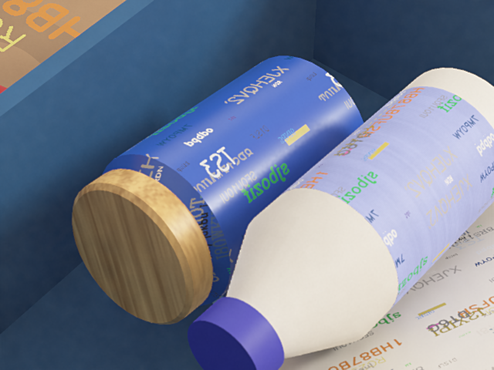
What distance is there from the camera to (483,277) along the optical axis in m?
0.425

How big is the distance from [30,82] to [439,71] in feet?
0.514

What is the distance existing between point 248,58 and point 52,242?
0.135 metres

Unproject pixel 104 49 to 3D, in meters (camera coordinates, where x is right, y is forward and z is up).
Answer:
(-0.057, 0.469, 0.054)

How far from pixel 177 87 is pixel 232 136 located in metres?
0.088

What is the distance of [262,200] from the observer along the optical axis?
445mm

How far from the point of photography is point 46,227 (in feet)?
1.642

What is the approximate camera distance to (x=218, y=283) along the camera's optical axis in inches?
17.42

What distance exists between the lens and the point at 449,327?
403 millimetres

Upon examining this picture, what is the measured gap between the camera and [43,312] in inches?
20.51

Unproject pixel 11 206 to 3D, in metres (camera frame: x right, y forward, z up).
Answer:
(-0.095, 0.472, -0.009)

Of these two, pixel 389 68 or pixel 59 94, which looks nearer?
pixel 59 94

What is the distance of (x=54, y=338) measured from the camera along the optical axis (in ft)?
1.680

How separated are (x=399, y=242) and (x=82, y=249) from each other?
0.436ft

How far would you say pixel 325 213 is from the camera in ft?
1.269

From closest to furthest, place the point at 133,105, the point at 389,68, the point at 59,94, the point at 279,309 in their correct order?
the point at 279,309 → the point at 59,94 → the point at 133,105 → the point at 389,68

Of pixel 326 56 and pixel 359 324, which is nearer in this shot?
pixel 359 324
